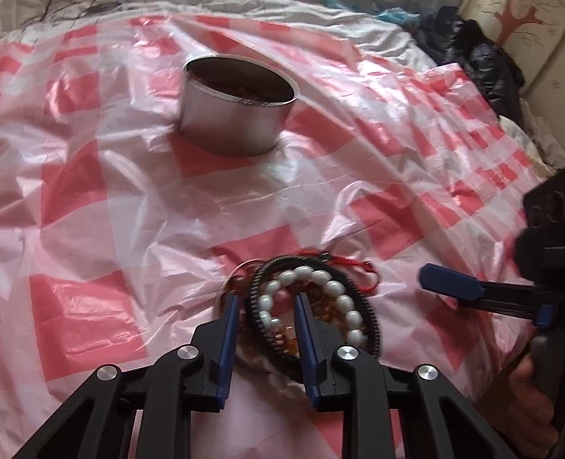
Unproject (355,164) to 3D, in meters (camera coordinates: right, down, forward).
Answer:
(0.066, -0.057, 0.231)

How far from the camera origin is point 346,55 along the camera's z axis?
454 mm

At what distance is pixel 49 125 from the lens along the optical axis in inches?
5.79

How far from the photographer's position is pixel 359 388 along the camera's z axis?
0.204 feet

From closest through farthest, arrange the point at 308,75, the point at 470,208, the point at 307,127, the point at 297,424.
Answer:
the point at 297,424, the point at 307,127, the point at 470,208, the point at 308,75

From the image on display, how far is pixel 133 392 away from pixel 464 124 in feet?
2.47

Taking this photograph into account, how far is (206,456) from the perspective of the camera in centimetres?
7.6

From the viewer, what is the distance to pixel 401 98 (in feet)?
1.28

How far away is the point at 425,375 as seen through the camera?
0.07 meters

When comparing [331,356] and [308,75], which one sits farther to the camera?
[308,75]

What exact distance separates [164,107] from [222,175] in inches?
3.63

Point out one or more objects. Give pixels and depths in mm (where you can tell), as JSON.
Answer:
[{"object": "round metal tin", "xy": [237, 106], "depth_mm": 169}, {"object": "white bead bracelet", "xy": [327, 284]}, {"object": "plastic sheet", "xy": [47, 211], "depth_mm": 128}, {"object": "black braided bracelet", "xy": [369, 316]}]

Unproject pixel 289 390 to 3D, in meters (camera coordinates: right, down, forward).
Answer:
(0.004, 0.074, 0.109)

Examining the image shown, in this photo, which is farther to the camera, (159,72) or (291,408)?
(159,72)

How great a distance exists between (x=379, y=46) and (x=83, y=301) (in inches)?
36.90

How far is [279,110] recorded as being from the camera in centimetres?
18.5

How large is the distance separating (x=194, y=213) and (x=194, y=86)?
0.09m

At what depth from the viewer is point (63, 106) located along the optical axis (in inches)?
6.23
